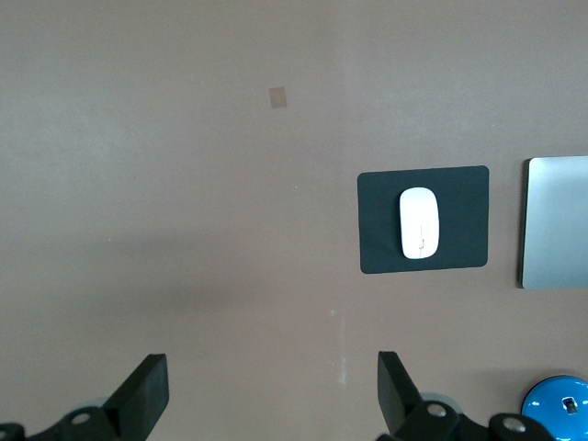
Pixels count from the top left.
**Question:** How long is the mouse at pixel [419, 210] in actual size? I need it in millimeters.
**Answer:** Best guess, 111 millimeters.

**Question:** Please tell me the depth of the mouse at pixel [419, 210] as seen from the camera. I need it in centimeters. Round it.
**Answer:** Roughly 55 centimeters.

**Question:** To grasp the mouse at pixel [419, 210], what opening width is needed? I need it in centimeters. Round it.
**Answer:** About 6 centimeters.

